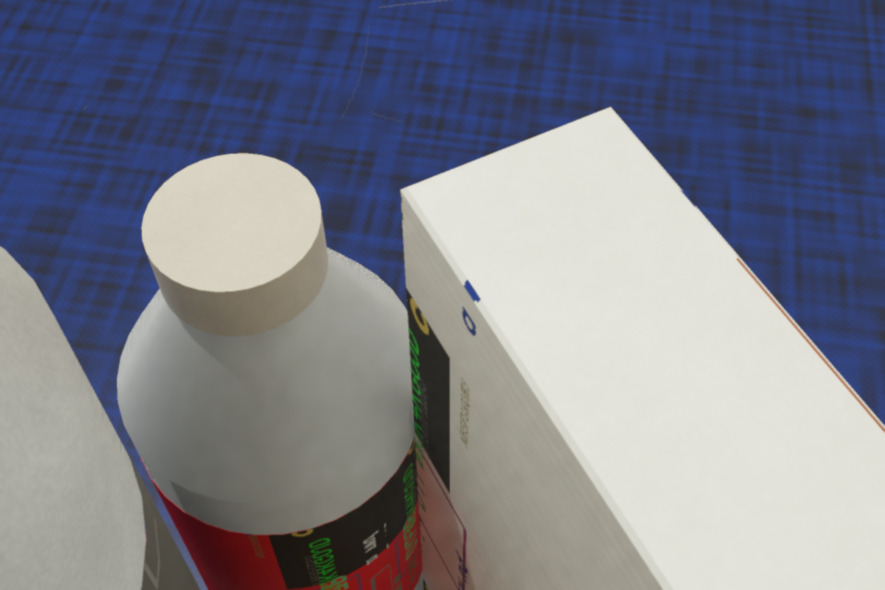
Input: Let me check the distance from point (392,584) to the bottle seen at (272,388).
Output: 9.1 centimetres
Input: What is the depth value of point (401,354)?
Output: 21.3 centimetres
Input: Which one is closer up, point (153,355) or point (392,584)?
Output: point (153,355)
